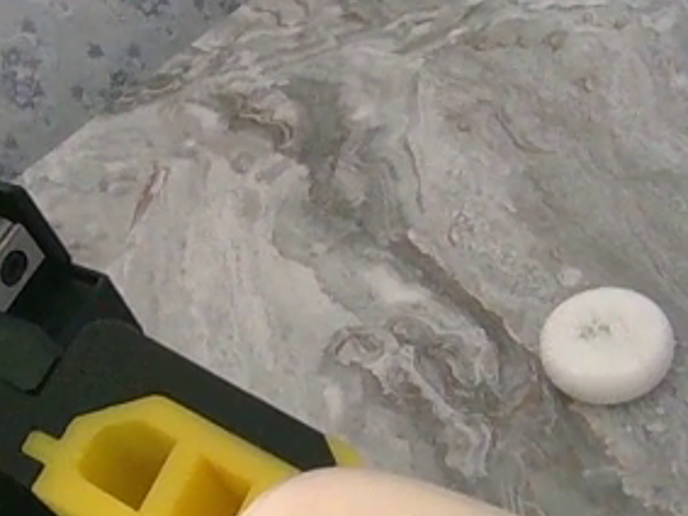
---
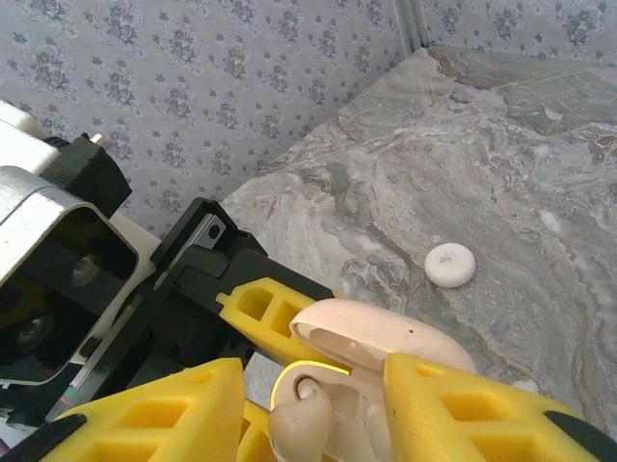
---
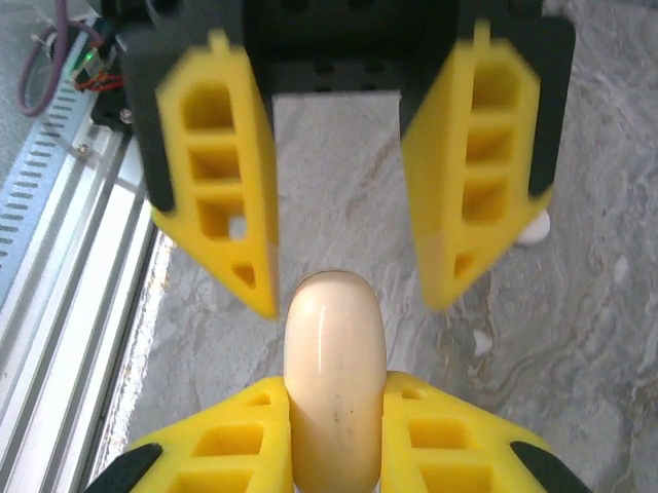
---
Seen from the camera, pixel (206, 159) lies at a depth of 90 mm.
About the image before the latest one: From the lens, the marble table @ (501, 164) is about 460 mm away.
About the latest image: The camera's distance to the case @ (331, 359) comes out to 79 mm.
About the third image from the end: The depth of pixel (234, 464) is 121 mm.
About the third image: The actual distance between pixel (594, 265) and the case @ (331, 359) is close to 415 mm.
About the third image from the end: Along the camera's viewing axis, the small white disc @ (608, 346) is 373 mm out.
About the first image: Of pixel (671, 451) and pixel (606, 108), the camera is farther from pixel (606, 108).
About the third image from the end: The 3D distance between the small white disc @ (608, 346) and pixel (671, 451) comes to 44 mm.
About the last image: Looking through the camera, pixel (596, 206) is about 429 mm away.
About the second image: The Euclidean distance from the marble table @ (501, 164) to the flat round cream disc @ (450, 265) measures 173 mm.
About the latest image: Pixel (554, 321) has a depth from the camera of 368 mm.
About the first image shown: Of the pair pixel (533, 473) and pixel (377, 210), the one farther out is pixel (377, 210).
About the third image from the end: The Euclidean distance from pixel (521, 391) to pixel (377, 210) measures 138 mm.
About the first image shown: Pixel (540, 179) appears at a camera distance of 470 mm.
